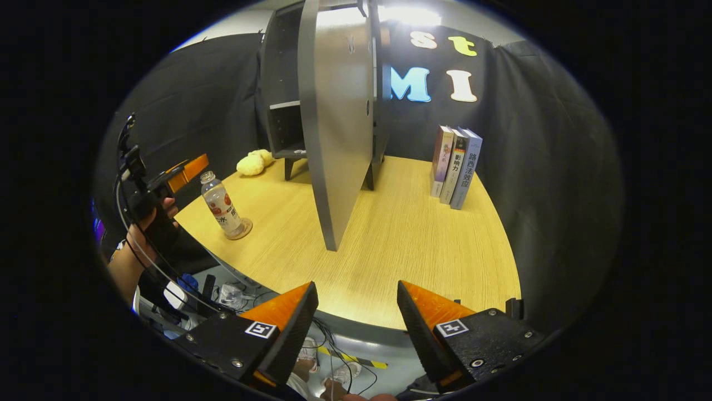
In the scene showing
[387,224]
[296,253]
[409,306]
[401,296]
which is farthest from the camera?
[387,224]

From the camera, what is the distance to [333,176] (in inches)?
7.23

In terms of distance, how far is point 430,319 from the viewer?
0.078 m

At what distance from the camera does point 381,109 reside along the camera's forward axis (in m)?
0.414

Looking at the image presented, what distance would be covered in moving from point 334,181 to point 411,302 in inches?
5.79

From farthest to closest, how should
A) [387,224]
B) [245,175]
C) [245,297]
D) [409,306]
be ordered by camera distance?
[245,297], [245,175], [387,224], [409,306]

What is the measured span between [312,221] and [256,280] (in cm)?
21.9

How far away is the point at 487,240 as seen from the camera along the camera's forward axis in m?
0.363

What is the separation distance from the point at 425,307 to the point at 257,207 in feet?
1.765

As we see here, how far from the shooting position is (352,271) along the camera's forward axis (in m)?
0.324

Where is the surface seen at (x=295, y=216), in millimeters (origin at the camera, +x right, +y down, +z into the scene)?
(-167, 37, 457)

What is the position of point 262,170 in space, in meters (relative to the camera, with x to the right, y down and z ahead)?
(-0.426, -0.174, 0.711)

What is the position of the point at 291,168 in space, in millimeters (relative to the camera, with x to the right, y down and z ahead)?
(-247, -153, 621)

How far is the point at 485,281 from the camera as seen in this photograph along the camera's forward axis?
0.886 feet

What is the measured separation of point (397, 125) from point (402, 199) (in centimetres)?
62.2

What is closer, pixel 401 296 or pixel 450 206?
pixel 401 296

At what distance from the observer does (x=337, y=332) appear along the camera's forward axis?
765 millimetres

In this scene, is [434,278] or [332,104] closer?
[332,104]

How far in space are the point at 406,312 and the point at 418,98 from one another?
1.099m

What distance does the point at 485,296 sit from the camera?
9.50 inches

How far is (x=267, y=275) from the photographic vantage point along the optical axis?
12.08 inches

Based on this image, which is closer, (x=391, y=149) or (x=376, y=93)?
(x=376, y=93)

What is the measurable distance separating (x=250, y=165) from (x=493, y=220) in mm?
880
